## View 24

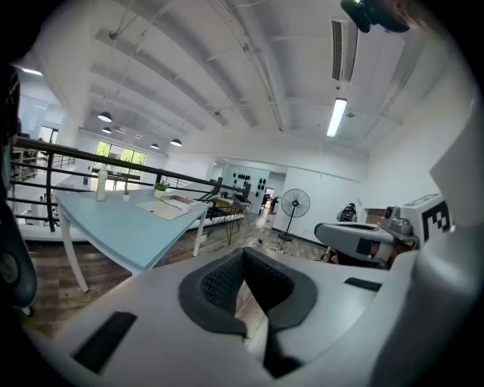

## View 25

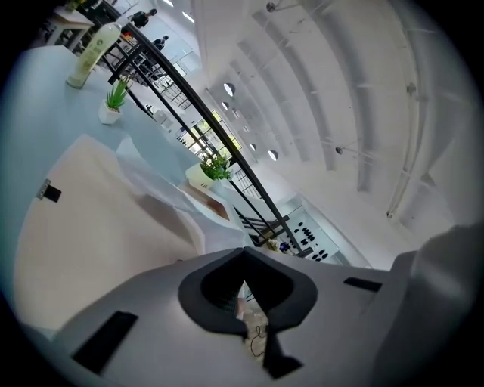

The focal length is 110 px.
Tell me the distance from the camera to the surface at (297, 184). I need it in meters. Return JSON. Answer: {"result_m": 4.32}
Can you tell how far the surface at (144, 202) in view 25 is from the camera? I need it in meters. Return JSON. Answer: {"result_m": 0.20}
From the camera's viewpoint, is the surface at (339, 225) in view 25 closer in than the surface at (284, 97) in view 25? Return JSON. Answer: {"result": true}
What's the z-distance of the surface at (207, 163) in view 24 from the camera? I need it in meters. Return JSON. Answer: {"result_m": 5.04}
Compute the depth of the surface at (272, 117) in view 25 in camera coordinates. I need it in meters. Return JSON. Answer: {"result_m": 4.42}
